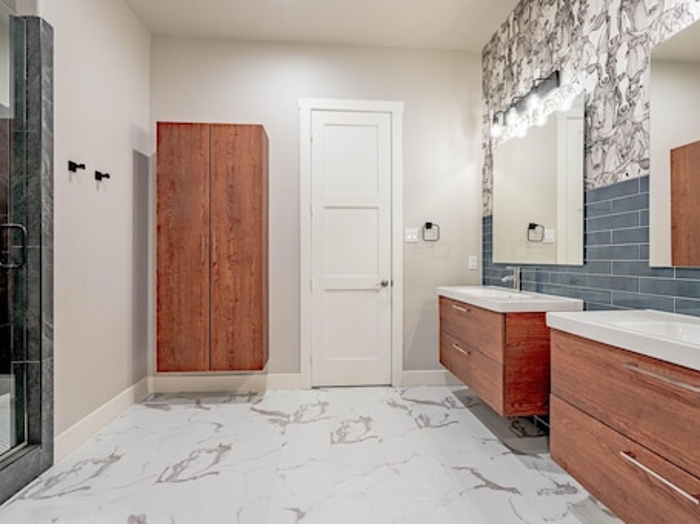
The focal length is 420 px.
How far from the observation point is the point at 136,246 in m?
3.19

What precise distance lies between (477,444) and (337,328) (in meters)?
1.43

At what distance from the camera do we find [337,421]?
9.01 feet

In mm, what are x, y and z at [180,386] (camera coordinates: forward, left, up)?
(3338, 1307, -963)

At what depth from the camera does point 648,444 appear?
3.97 ft

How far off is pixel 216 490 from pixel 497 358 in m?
1.49

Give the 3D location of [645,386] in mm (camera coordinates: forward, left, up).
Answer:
(1227, -863, -363)

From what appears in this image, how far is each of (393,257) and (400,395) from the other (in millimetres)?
1074

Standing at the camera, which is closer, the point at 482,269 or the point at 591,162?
the point at 591,162

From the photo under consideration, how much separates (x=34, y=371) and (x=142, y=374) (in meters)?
1.20

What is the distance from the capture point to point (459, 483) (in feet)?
6.50

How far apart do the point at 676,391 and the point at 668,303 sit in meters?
0.72

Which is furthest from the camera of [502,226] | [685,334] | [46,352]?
[502,226]

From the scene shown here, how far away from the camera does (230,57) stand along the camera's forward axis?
3.37 meters

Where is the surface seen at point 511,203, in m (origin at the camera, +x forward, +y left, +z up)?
(2.94, -1.13, 0.41)

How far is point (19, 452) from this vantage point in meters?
2.01

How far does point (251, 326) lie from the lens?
3013 mm

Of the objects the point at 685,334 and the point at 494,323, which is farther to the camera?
the point at 494,323

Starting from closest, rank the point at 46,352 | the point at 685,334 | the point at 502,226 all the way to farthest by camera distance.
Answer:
the point at 685,334
the point at 46,352
the point at 502,226

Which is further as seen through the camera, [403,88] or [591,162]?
[403,88]

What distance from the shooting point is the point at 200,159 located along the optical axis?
2939 mm

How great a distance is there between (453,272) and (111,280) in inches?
98.8

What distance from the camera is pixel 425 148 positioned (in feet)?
11.4
